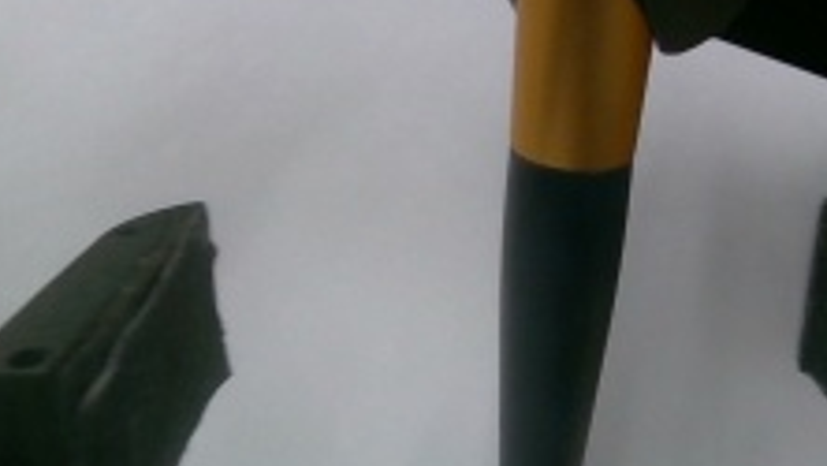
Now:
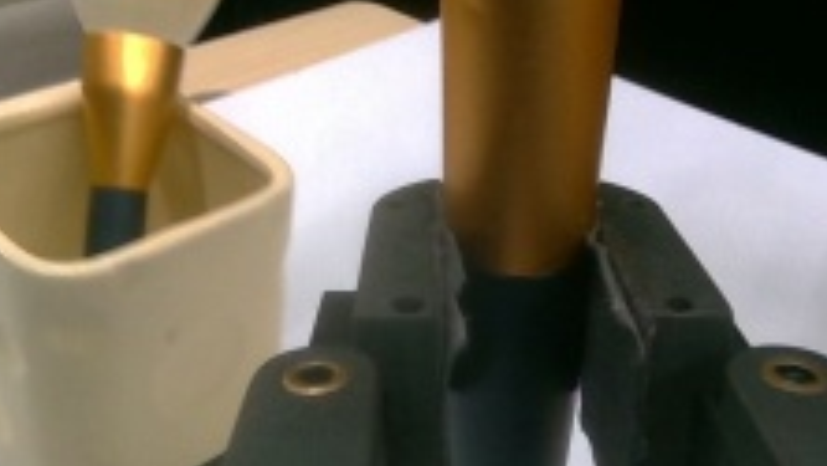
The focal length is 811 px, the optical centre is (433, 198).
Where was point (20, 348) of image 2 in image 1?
out of view
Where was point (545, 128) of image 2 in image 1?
moved
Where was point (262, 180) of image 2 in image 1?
out of view
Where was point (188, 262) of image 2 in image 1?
out of view
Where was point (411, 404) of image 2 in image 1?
on the gripper
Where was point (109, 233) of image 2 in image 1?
out of view
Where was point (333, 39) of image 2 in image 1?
out of view
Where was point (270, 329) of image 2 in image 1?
out of view
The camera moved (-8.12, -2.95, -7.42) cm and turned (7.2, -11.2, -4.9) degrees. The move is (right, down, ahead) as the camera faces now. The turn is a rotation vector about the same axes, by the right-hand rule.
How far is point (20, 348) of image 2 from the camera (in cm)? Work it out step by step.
Same point in image 1: out of view, so can't triangulate
Depth by eye ≈ 19.5 cm
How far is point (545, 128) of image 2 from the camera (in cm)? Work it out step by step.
Same point in image 1: it moved, so can't triangulate
Depth by eye ≈ 8.1 cm
